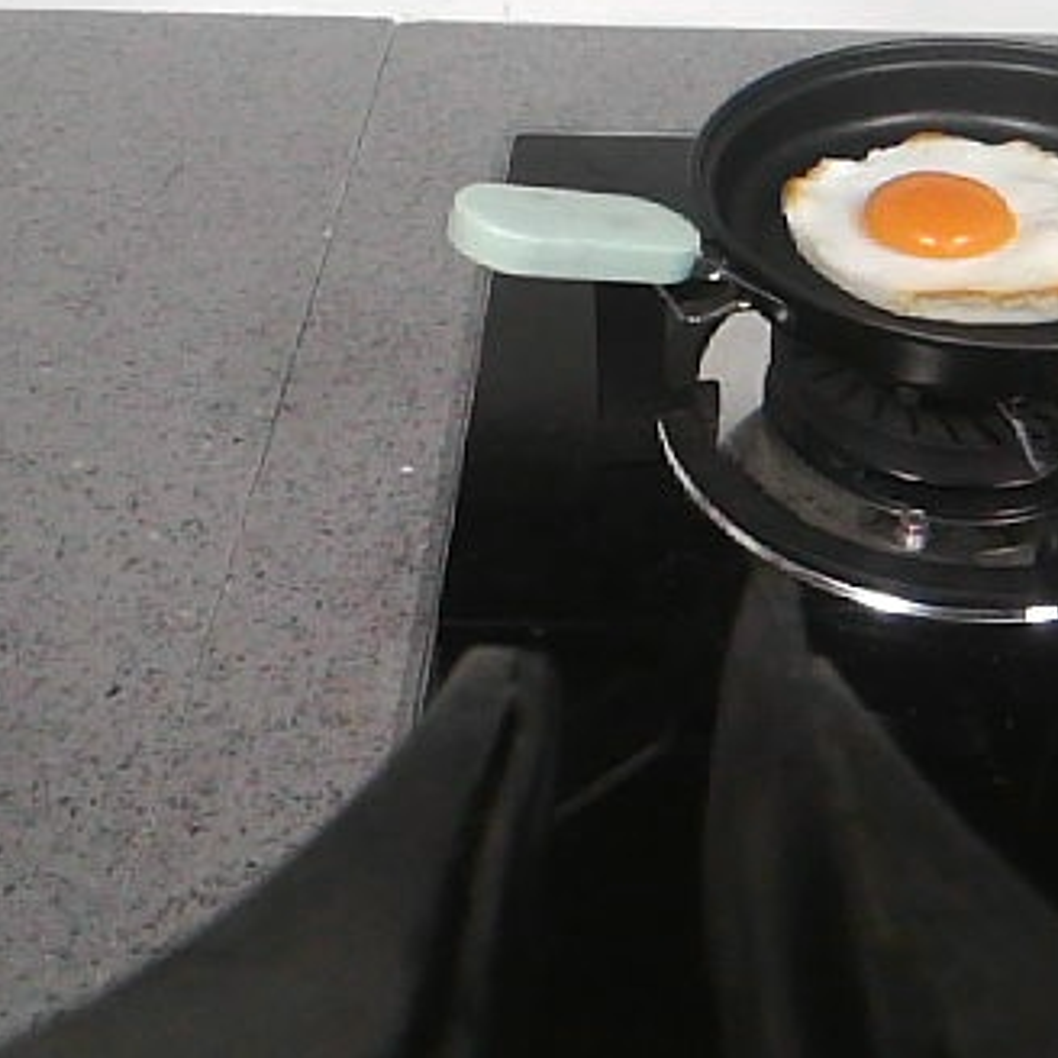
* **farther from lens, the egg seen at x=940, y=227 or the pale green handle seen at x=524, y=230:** The egg
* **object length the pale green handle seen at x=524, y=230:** 6.1cm
